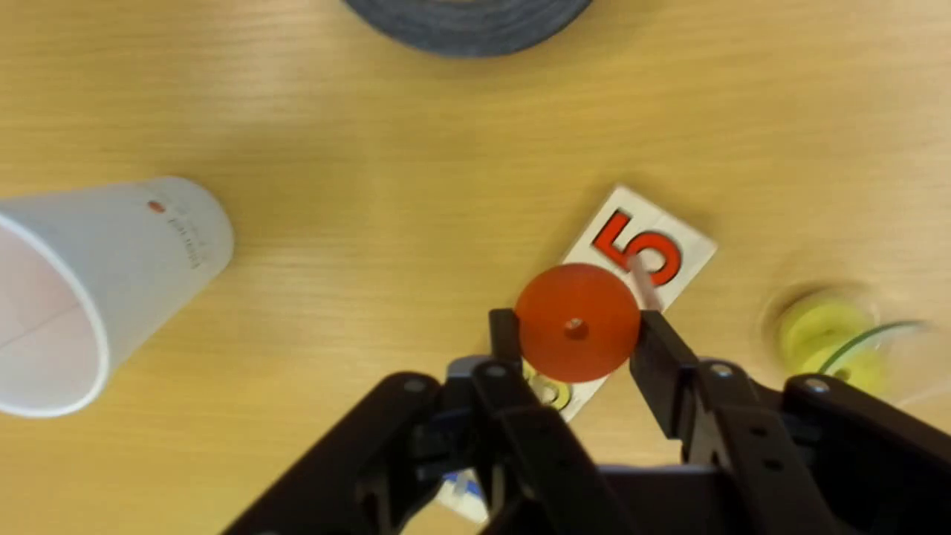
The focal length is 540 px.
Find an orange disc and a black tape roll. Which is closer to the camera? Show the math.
Orange disc: pixel (576, 307), depth ~ 16.0 cm
Black tape roll: pixel (470, 28), depth ~ 19.2 cm
Depths: 16.0 < 19.2
Closer: orange disc
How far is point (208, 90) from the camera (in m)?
0.266
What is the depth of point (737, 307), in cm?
26.7
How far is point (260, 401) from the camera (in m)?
0.337
